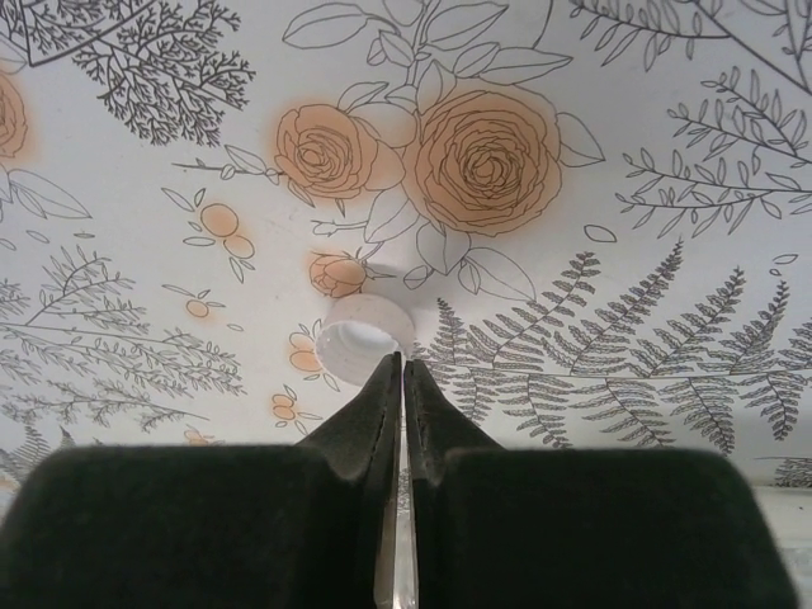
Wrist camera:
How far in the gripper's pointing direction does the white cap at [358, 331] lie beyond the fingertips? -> 0.019 m
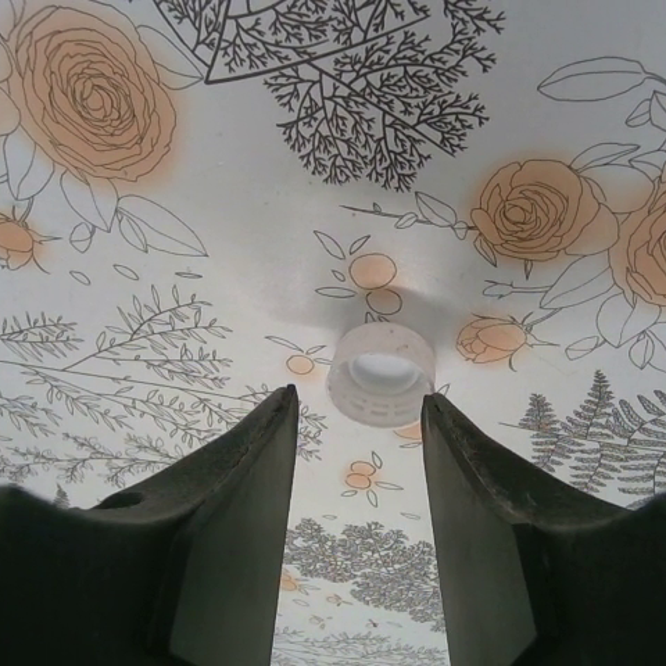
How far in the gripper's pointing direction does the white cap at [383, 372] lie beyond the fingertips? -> 0.010 m
